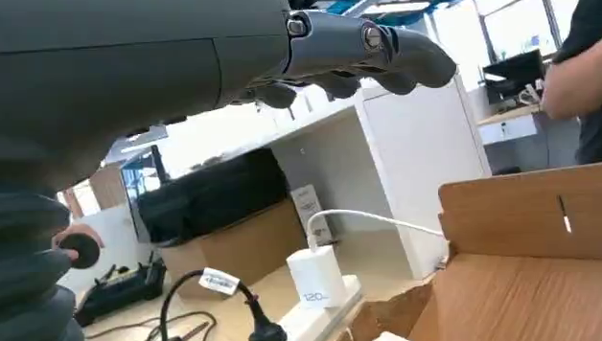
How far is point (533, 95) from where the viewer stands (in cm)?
213.8

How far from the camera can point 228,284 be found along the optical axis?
387 mm

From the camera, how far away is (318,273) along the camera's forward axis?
425 millimetres

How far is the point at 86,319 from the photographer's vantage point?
0.89 m

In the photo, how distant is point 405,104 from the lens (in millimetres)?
496
